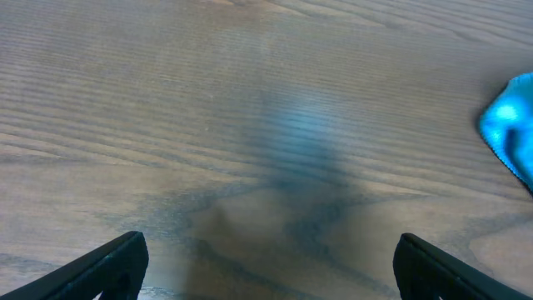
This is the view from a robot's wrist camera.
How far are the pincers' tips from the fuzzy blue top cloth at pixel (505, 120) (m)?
Right now, the fuzzy blue top cloth at pixel (505, 120) is 0.244m from the gripper tips.

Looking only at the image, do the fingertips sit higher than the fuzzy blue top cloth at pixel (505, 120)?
No.

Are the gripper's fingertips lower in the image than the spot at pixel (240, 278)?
No.

